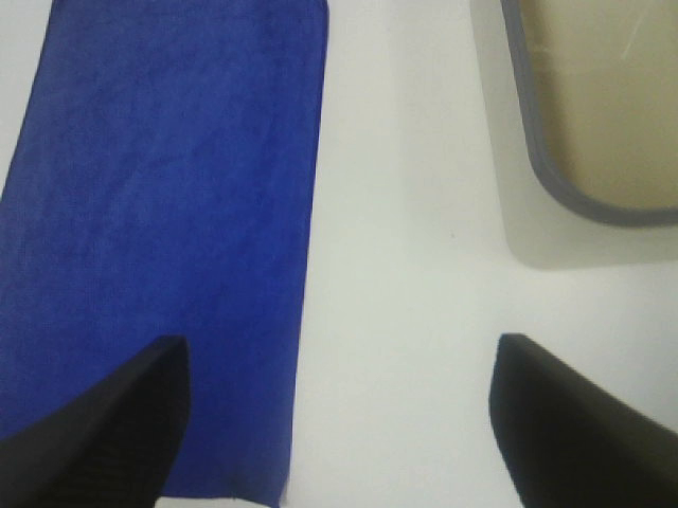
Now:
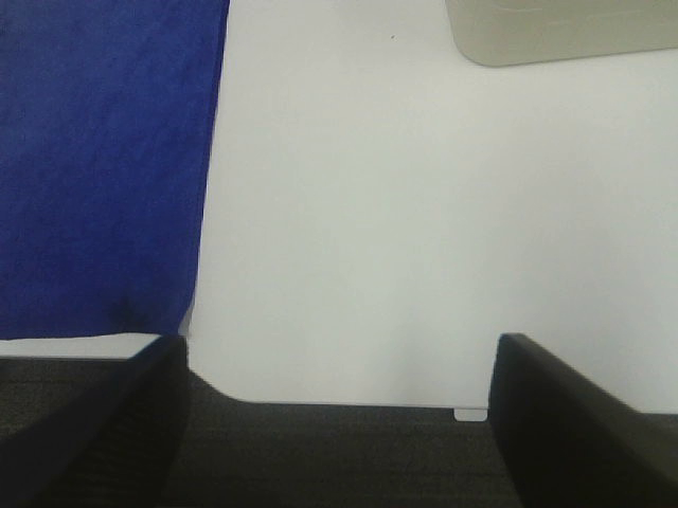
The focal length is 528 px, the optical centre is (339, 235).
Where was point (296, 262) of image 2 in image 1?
[372, 446]
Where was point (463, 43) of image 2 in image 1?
[514, 252]
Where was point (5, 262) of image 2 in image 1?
hidden
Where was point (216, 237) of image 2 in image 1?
[308, 419]
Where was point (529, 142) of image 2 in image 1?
[572, 343]
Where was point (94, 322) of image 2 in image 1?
[216, 488]
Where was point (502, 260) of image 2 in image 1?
hidden
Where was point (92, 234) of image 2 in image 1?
[211, 411]
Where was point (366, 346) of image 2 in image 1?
out of view
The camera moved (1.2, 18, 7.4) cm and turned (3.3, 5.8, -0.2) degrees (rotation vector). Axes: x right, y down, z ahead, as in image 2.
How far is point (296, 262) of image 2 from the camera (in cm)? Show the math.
Same point in image 1: (372, 446)
Lens distortion: small
With the camera's turn undone = (372, 446) rotated by (-3.3, -5.8, 0.2) degrees = (318, 482)
Parallax in y = 482 - 262 = 220 px
Pixels from centre = 482 - 235 = 247 px
Depth = (focal length * move down - pixels from centre * move ahead) / parallax = (528 * 18 - 247 * 7.4) / 220 = (9504 - 1827.8) / 220 = 7676.2 / 220 = 34.9 cm
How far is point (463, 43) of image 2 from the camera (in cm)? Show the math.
Same point in image 1: (514, 252)
Lens distortion: small
With the camera's turn undone = (514, 252) rotated by (-3.3, -5.8, 0.2) degrees = (457, 282)
Parallax in y = 282 - 43 = 239 px
Pixels from centre = 282 - 235 = 47 px
Depth = (focal length * move down - pixels from centre * move ahead) / parallax = (528 * 18 - 47 * 7.4) / 239 = (9504 - 347.8) / 239 = 9156.2 / 239 = 38.3 cm
